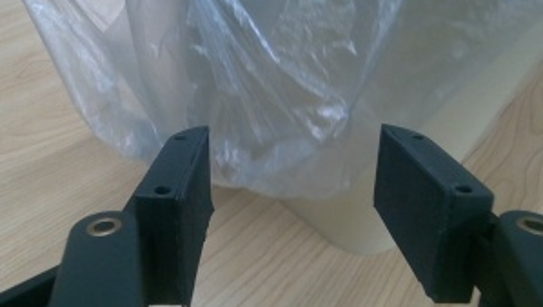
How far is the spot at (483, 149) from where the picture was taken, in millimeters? 254
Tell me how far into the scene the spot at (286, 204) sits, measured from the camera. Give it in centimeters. 21.3
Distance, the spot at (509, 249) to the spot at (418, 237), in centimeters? 2.1
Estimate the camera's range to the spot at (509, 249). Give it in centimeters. 6.5
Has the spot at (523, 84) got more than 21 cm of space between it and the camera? yep
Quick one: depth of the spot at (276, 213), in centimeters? 21.2
